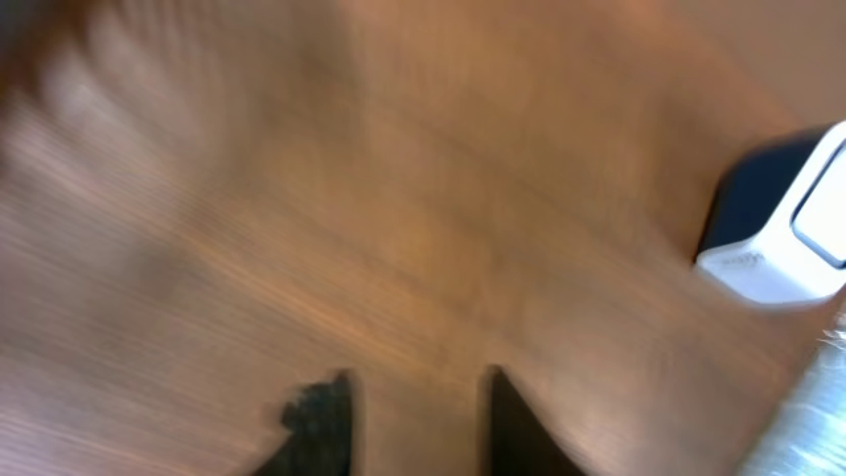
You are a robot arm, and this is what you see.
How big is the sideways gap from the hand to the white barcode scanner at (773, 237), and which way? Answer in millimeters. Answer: 246 mm right
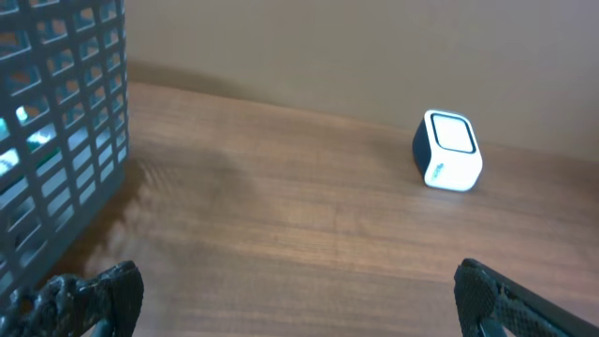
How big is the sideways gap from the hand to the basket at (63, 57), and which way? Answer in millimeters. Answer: 185 mm left
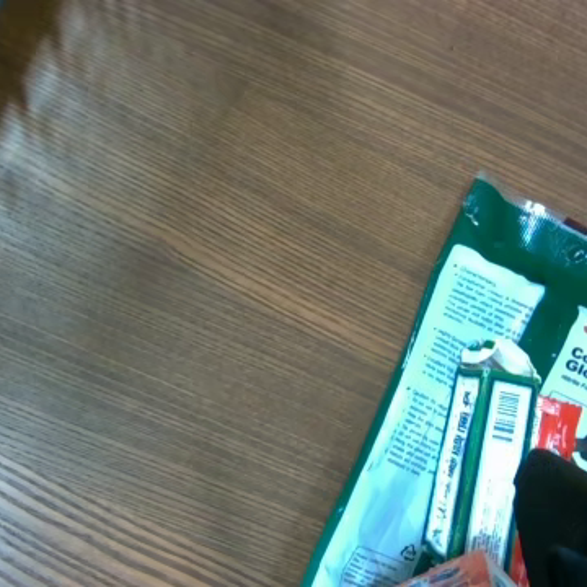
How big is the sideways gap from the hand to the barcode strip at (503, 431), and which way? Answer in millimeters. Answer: 115 mm right
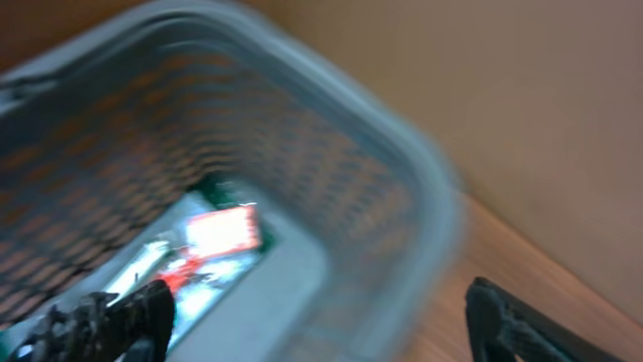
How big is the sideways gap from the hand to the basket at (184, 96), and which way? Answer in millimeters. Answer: 139 mm left
